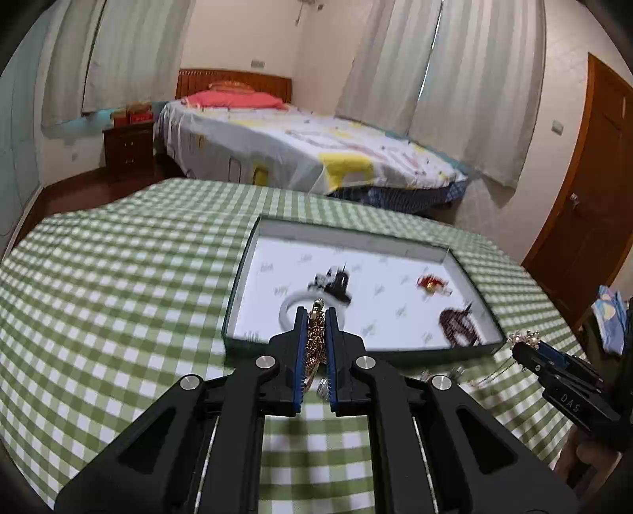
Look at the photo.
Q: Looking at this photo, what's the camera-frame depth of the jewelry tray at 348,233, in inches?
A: About 14.7 inches.
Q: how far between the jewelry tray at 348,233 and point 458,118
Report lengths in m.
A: About 1.641 meters.
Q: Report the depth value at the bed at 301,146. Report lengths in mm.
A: About 624 millimeters.
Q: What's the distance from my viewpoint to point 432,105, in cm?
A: About 144.2 centimeters.
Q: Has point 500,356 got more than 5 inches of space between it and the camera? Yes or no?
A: Yes.
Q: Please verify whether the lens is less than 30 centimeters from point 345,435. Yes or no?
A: Yes.
